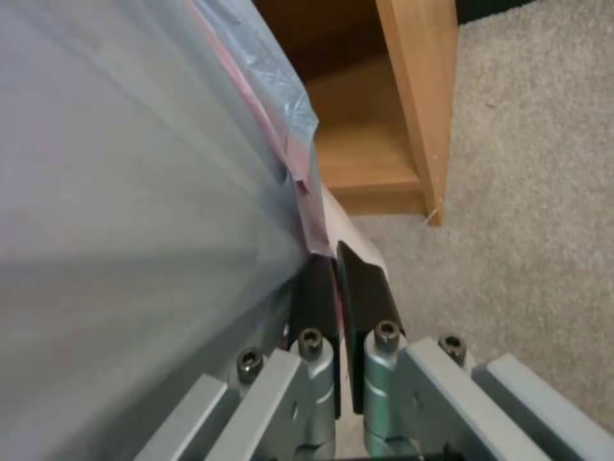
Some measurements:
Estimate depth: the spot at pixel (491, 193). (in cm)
39.7 centimeters
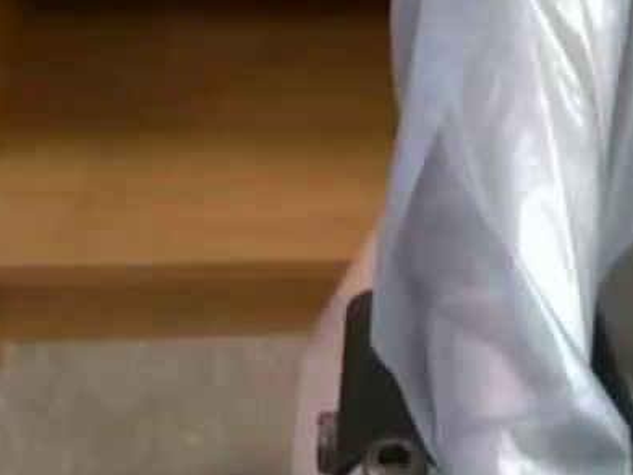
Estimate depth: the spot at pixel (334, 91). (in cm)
56.2 centimeters
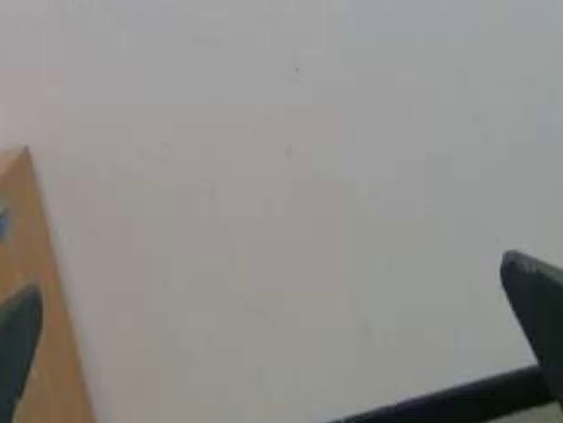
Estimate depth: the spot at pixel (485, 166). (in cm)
80.7 centimeters
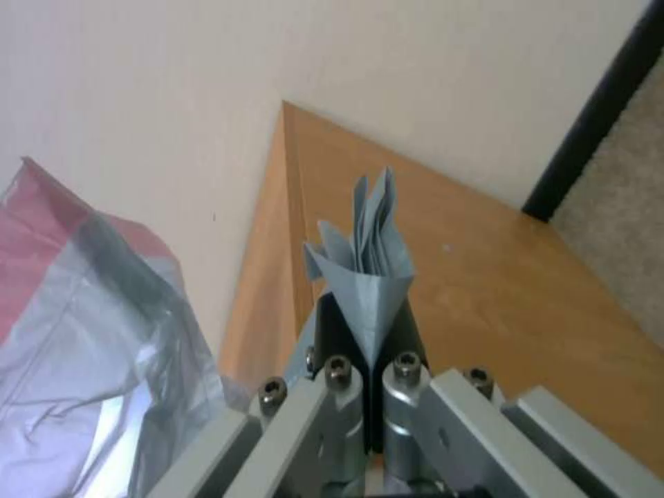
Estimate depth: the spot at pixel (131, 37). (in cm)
34.1 centimeters
